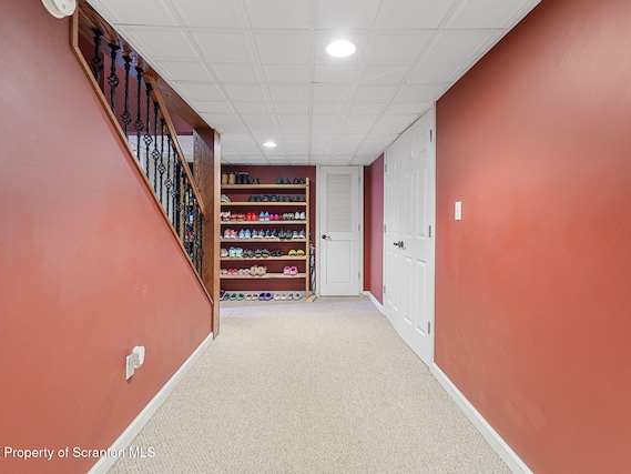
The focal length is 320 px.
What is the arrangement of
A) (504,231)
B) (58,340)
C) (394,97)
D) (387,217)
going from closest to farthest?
(58,340) < (504,231) < (394,97) < (387,217)

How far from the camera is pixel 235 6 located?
54.9 inches

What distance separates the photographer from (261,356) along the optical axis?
2902 millimetres

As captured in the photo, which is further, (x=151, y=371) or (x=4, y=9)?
(x=151, y=371)

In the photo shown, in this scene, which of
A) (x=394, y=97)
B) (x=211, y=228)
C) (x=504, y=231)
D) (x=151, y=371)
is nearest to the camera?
(x=504, y=231)

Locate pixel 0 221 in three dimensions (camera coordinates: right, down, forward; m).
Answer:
(-0.98, -0.05, 1.00)

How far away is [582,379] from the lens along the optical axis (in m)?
1.17

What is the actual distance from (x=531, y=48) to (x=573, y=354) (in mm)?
1289

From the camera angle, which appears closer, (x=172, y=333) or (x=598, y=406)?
(x=598, y=406)

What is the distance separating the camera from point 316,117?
2.82 metres

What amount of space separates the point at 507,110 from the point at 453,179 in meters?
0.67

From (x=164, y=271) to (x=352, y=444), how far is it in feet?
5.21

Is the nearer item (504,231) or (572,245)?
(572,245)

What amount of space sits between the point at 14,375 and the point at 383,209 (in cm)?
392

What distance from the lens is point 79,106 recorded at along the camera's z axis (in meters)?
1.36

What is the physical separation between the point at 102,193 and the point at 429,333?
8.07ft

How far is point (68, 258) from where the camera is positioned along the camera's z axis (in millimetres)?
1304

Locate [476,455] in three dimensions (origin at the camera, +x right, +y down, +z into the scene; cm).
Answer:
(82, 111, 165)

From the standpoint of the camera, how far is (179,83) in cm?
218

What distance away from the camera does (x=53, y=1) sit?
1.14m

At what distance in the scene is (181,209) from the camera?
2.87 metres

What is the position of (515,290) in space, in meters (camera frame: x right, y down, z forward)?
(0.96, 0.26, 1.56)

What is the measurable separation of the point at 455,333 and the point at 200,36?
2.34 metres
